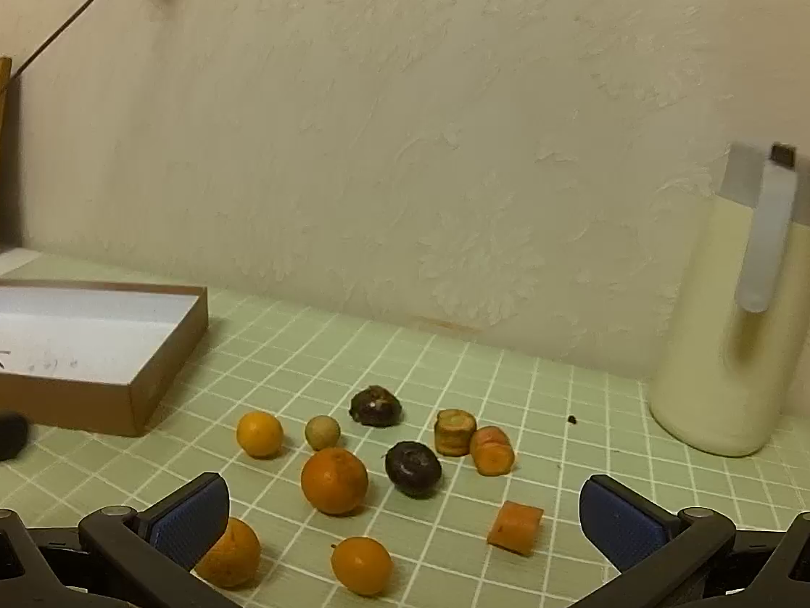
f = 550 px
Prompt: How wide is the dark round fruit located at (411, 463), for grasping purposes? Report lengths in cm. Digits only.
Response: 3.9

Prompt: How far away from the viewer does the dark round fruit located at (411, 463) sit? Report lengths in cm. Digits only.
Response: 35.8

